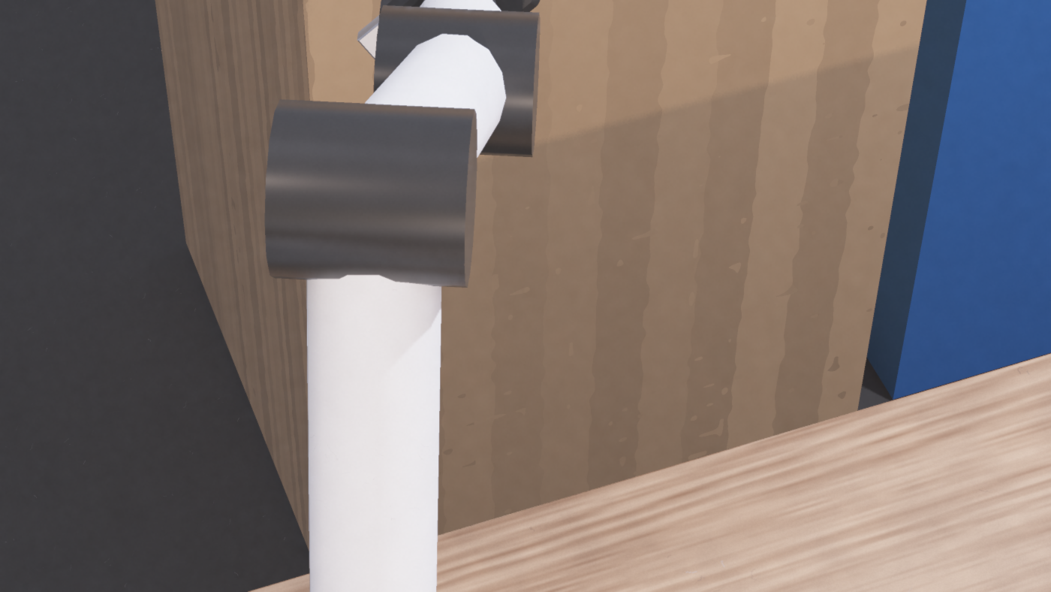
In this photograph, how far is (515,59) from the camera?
1229 millimetres

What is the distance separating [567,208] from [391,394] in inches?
39.76

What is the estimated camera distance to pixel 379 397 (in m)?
1.025

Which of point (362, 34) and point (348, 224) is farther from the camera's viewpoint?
point (362, 34)

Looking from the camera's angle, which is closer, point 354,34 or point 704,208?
point 354,34

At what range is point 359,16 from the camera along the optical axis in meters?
1.798

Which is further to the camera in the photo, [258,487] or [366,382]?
[258,487]

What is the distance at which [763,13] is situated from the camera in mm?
1948

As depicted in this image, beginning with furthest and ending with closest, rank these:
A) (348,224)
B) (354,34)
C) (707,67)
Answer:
1. (707,67)
2. (354,34)
3. (348,224)

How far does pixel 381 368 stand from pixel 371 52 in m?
0.443

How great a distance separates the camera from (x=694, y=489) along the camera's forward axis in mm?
1366

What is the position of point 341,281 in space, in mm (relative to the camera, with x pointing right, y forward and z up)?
(-73, 1004, 6)

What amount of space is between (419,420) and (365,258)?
85 millimetres

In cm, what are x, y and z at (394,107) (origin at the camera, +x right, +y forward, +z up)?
(-5.2, 100.5, 7.5)

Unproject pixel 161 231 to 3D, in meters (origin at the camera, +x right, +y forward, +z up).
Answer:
(-0.391, 2.725, 0.070)

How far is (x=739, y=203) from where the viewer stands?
2.101 metres

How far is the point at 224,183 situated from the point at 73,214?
1.499 ft

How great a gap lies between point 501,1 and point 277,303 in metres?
0.889

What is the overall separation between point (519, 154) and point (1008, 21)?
106.2 cm

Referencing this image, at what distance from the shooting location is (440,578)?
1324 mm

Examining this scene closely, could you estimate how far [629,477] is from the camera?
7.624 feet

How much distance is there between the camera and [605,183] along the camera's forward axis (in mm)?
2022

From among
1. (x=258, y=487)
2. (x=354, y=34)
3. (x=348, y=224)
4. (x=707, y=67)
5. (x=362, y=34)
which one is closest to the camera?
(x=348, y=224)
